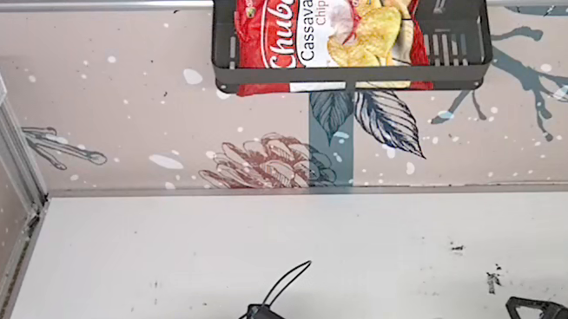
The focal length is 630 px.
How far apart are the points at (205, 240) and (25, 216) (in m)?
0.392
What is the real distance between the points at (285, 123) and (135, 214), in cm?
33.2
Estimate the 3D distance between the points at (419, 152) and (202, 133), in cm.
41.8
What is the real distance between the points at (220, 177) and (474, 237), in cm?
50.5
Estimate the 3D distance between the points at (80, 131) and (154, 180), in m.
0.167
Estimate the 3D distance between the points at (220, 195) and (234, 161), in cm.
7.4
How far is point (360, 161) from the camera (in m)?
1.232
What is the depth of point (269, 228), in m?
1.225
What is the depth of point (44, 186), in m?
1.263
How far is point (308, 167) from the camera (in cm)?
124.7
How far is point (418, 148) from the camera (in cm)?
121.8
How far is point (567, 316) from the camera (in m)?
0.705
